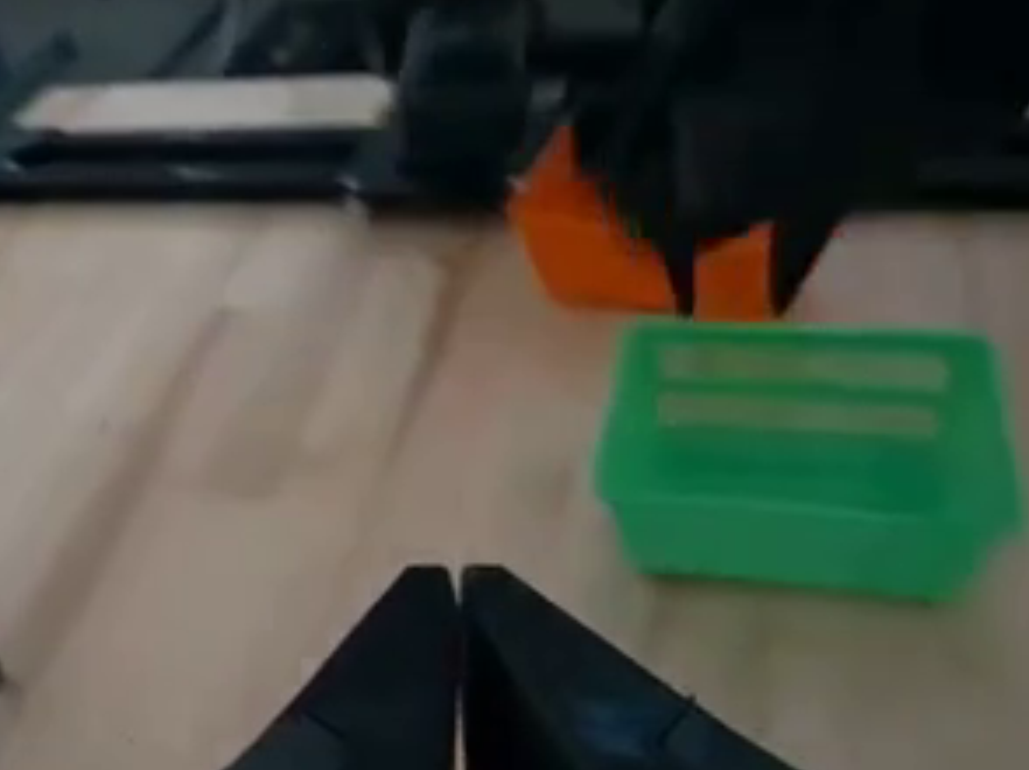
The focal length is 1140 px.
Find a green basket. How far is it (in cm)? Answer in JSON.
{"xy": [803, 449], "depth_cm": 52.1}
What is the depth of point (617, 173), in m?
0.306
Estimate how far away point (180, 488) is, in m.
0.577
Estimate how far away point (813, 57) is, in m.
0.238
